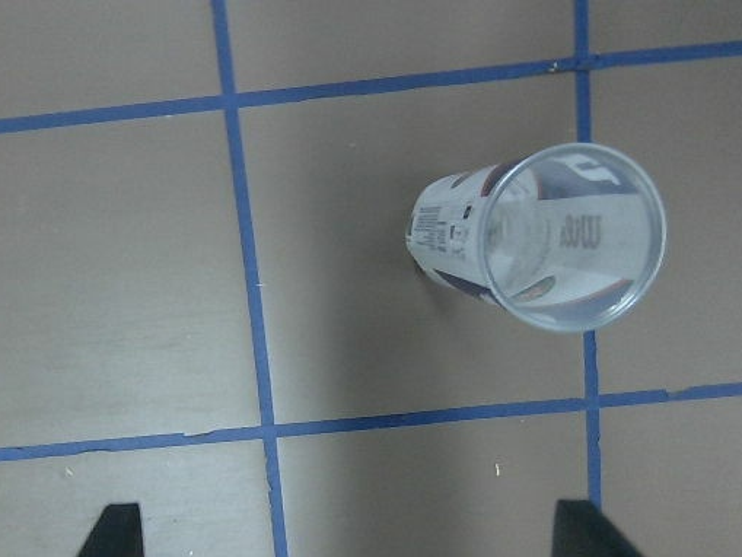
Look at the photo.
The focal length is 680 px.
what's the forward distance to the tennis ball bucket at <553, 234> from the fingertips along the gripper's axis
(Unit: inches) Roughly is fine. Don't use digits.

nine inches

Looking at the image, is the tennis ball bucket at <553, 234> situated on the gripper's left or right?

right

